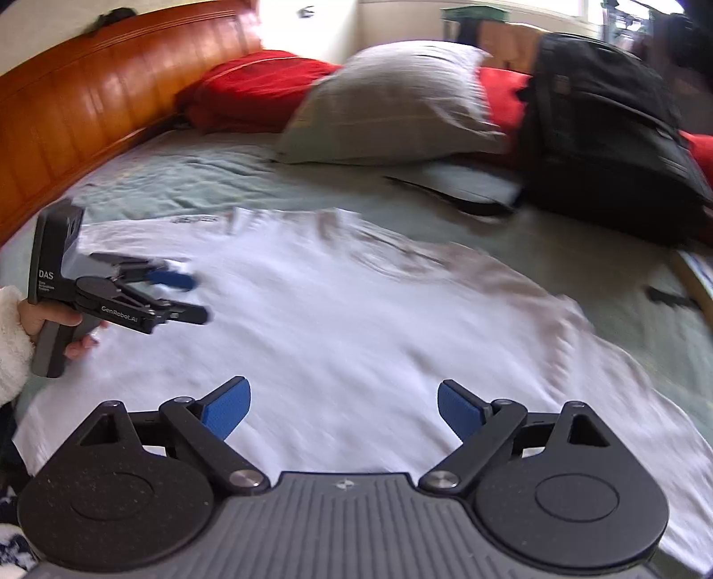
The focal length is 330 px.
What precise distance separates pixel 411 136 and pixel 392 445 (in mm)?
491

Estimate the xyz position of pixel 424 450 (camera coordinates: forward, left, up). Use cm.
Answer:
(21.8, -5.7, -10.3)

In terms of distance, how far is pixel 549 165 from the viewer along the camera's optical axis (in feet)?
1.152

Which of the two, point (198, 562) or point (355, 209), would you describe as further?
point (355, 209)

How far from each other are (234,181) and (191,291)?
12.37 inches

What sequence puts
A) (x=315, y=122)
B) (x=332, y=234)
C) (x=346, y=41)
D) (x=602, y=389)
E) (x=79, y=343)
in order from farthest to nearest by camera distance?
(x=346, y=41)
(x=315, y=122)
(x=332, y=234)
(x=79, y=343)
(x=602, y=389)

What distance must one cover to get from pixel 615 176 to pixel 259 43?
1620 mm

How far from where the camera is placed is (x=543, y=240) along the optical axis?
0.386 m

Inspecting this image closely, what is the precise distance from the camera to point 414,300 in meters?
0.323

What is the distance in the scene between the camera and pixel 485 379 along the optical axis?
0.824ft

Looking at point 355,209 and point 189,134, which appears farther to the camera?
point 189,134

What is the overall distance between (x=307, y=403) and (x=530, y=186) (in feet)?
1.475

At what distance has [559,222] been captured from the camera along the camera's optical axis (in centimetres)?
41.3

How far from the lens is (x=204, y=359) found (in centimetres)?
29.0

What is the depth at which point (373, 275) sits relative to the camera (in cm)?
35.3

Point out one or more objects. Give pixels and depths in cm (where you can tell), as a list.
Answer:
- wooden headboard [89,103]
- red blanket [253,89]: 77.5 cm
- black backpack [601,133]: 29.7 cm
- grey pillow [392,103]: 51.5 cm
- green bedsheet [187,177]: 62.6 cm

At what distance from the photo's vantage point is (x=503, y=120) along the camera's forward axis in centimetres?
51.4

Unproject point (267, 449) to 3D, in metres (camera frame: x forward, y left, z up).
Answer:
(0.228, 0.058, -0.107)
